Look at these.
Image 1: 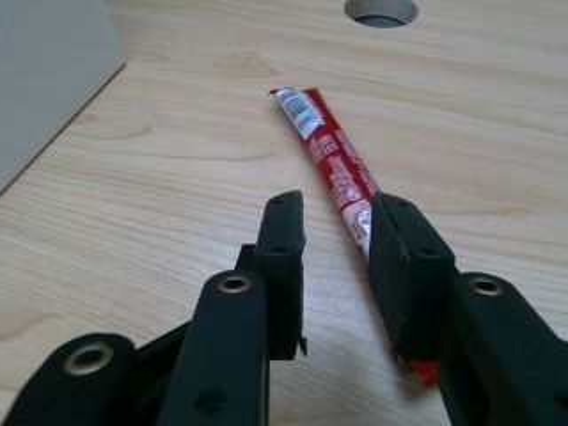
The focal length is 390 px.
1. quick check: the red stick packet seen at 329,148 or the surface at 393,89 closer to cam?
the red stick packet seen at 329,148
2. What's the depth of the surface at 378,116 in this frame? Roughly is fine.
about 8 inches
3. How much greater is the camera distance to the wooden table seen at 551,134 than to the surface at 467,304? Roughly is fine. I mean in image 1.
about 5 inches
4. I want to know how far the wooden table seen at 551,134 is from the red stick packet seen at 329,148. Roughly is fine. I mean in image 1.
about 4 inches
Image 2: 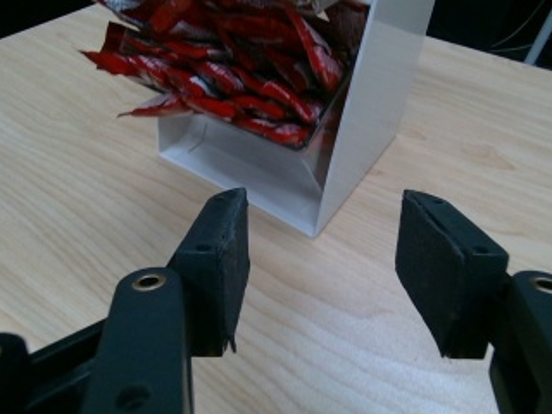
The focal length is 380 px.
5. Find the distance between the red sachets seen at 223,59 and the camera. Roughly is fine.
about 7 inches
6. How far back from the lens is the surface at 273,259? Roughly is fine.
about 9 inches
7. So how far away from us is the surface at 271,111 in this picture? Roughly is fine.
about 7 inches
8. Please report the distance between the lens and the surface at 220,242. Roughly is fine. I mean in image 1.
about 6 inches
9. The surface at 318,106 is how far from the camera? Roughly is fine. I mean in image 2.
about 7 inches
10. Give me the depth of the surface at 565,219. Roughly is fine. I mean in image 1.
about 6 inches
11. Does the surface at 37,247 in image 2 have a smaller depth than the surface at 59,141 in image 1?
no
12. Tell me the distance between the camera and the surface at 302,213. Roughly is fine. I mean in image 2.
about 10 inches
